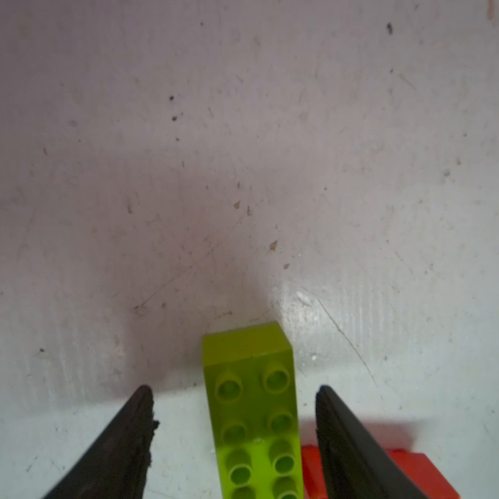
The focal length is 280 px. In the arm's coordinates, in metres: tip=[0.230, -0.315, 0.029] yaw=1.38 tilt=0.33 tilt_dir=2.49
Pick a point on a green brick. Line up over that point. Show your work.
Green brick: at (253, 410)
Spot straight below the gripper: (231, 403)
Offset right in the image ≈ 0.008 m
Offset up in the image ≈ -0.005 m
Image right, in the arm's axes = (cos(yaw), sin(yaw)) = (cos(1.38), sin(1.38)) = (0.190, 0.982)
Image up, in the arm's axes = (-sin(yaw), cos(yaw)) = (-0.982, 0.190)
Move = offset right · image right + offset up · image up = 0.008 · (0.190, 0.982) + (-0.005) · (-0.982, 0.190) = (0.006, 0.007) m
New position = tip + move = (0.230, -0.315) + (0.006, 0.007) = (0.236, -0.308) m
Length of the move = √(0.006² + 0.007²) = 0.009 m
Already lined up (within 0.02 m)? 0.009 < 0.02, so yes
